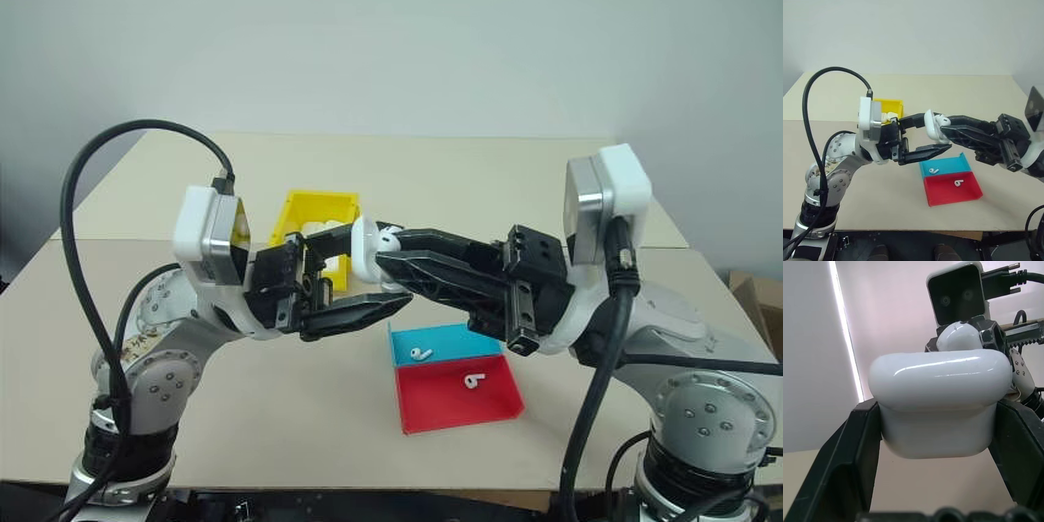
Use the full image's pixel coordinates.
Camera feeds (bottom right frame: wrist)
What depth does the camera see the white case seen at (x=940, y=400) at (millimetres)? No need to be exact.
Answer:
76 millimetres.
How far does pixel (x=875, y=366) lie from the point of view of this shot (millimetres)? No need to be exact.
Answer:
79 millimetres.
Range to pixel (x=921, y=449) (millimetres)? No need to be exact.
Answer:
94 millimetres.
